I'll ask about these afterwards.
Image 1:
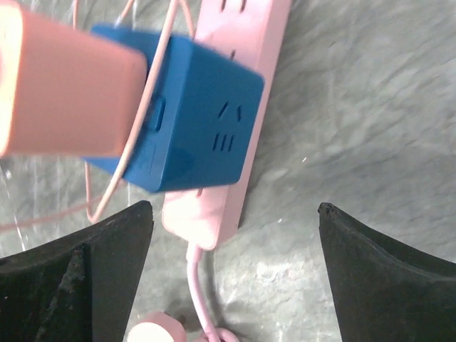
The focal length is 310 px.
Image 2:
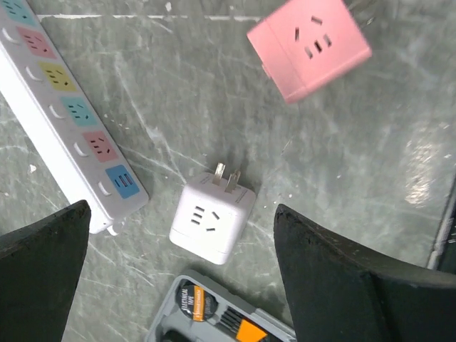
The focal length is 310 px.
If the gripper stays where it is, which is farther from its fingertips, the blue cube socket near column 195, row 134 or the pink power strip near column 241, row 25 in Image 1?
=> pink power strip
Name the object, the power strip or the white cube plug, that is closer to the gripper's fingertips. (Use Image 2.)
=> white cube plug
